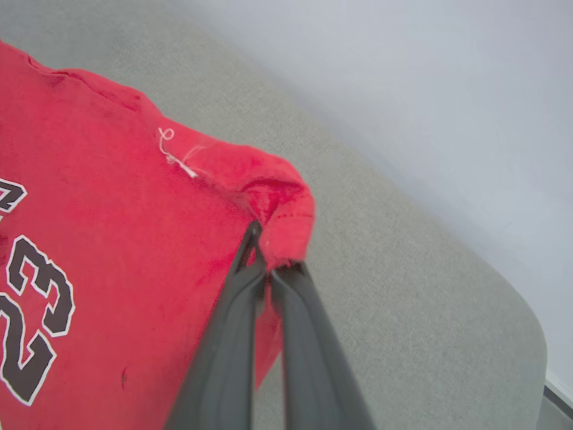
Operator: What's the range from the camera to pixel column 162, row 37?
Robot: 385 mm
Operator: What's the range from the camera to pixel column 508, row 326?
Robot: 389 mm
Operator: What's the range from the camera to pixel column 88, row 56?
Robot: 330 mm
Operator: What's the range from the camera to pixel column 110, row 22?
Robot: 364 mm
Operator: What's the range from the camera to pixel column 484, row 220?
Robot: 528 mm
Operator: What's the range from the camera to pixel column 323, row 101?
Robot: 545 mm
